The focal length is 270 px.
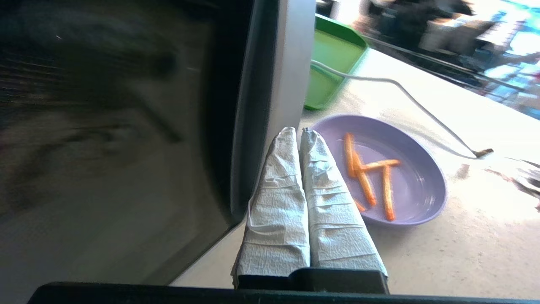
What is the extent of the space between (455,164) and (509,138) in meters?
0.219

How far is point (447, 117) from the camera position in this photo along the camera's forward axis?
57.6 cm

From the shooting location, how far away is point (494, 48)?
3.346 feet

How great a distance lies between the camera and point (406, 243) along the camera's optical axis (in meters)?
0.321

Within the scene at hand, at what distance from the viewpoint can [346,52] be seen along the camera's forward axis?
0.711 meters

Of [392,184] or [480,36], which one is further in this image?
[480,36]

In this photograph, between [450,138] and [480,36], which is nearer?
[450,138]

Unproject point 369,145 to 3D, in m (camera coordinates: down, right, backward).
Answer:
(-0.014, 0.160, -0.442)

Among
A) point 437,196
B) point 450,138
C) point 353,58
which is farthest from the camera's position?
point 353,58

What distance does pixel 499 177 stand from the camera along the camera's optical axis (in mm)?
452

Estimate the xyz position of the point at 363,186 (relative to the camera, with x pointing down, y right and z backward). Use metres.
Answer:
(0.046, 0.126, -0.374)

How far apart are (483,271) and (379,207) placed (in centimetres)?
13.0

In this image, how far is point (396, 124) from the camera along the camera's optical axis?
520mm

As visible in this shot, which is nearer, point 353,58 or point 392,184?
point 392,184

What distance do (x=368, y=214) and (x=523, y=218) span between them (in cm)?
25.9

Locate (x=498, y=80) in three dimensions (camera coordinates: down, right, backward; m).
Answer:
(-0.297, 0.918, -1.084)

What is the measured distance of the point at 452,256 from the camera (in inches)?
12.54

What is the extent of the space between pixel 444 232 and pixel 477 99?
0.498m

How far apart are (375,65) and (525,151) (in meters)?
0.364

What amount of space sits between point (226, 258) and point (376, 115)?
399 mm

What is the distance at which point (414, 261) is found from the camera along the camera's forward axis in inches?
11.98

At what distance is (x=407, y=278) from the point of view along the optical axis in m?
0.286

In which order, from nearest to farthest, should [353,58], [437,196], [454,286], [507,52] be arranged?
[454,286]
[437,196]
[353,58]
[507,52]
